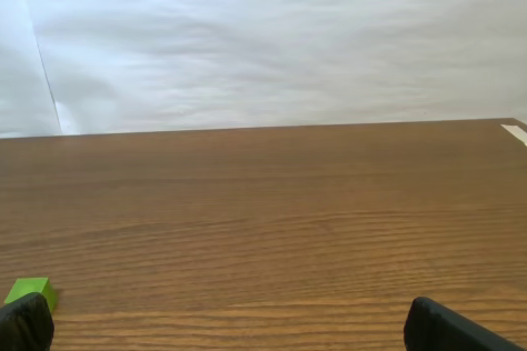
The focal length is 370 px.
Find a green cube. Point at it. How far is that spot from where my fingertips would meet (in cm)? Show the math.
Where the fingertips would meet: at (227, 315), depth ≈ 9.9 cm
Green cube: at (29, 284), depth ≈ 30.5 cm
Forward = object depth - fingertip depth = 30.5 - 9.9 = 20.6 cm
Right of the fingertips ≈ -16.6 cm
Down from the fingertips ≈ 3.8 cm
Straight-line distance = sqrt(forward^2 + right^2 + down^2) = sqrt(20.6^2 + (-16.6)^2 + 3.8^2) = 26.7 cm
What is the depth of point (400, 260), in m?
0.355
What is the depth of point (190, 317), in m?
0.304
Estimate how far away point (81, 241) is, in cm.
39.0
